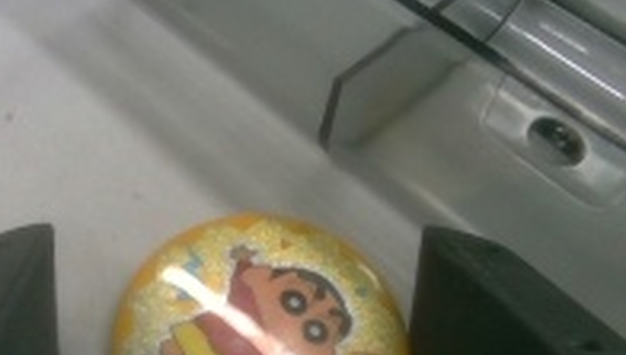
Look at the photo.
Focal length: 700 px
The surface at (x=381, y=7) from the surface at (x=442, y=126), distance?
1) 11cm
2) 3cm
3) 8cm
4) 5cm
4)

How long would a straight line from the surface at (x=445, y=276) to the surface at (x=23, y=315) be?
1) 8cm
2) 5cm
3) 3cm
2)

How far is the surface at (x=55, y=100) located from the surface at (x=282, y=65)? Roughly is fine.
5cm

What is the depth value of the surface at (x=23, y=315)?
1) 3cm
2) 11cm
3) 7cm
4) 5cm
3)

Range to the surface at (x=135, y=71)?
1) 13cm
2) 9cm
1)

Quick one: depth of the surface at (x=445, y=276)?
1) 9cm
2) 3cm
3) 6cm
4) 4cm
1)

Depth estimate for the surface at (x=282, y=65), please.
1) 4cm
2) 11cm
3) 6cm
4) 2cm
2)

